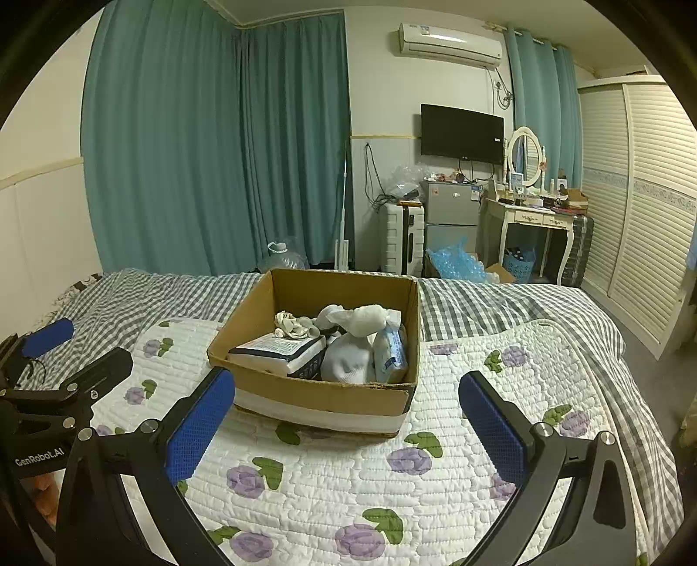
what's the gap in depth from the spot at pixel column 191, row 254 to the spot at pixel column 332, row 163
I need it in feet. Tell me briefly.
I'd say 2.1 feet.
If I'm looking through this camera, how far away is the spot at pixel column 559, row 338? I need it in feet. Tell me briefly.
Roughly 1.0 feet from the viewpoint.
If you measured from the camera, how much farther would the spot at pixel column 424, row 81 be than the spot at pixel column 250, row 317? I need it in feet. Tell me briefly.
Something like 4.1 feet.
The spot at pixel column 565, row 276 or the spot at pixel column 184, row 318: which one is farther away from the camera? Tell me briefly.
That would be the spot at pixel column 565, row 276.
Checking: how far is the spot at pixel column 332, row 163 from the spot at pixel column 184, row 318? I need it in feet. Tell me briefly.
My estimate is 6.4 feet.
